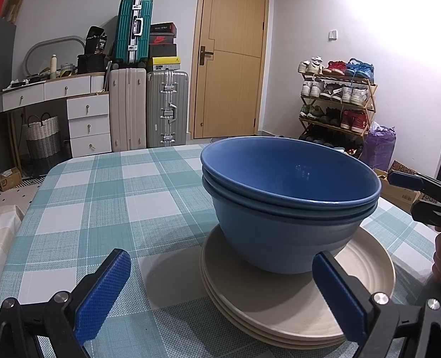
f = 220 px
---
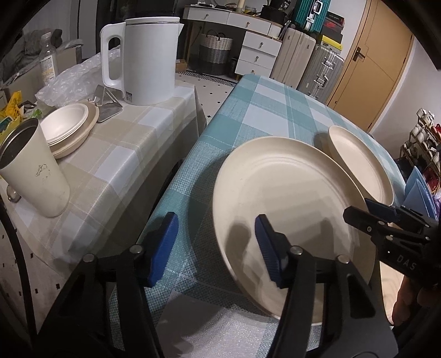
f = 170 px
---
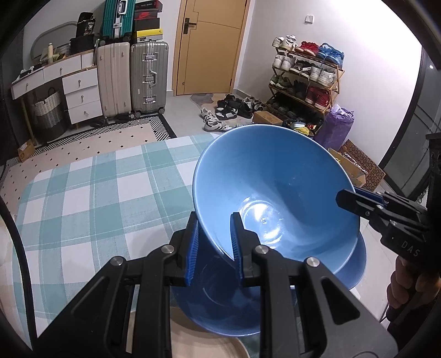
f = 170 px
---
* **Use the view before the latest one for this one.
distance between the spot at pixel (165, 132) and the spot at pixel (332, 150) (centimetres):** 34
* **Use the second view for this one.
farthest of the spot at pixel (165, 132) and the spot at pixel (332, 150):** spot at pixel (165, 132)
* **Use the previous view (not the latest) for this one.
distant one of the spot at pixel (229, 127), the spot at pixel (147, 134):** spot at pixel (147, 134)
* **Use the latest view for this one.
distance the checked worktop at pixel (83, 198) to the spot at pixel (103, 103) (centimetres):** 138
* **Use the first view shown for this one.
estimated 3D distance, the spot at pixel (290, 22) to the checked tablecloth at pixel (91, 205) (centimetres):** 279
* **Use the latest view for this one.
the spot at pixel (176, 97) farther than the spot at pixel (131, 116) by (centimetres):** 59
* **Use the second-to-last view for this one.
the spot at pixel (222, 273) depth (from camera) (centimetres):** 11
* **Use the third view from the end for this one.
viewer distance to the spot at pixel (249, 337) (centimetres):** 14
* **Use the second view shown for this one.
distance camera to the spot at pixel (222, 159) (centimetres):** 18
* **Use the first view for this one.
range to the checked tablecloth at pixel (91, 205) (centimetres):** 30
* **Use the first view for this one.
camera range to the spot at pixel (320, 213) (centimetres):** 12
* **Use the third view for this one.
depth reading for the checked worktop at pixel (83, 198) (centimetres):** 29
